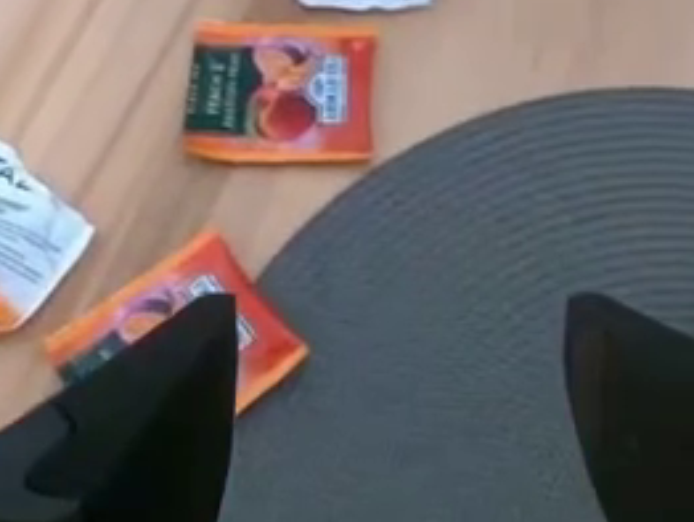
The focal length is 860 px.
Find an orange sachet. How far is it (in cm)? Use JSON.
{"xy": [282, 75], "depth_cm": 35.3}
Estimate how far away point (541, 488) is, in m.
0.29
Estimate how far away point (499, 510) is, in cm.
28.7
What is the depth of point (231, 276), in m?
0.31
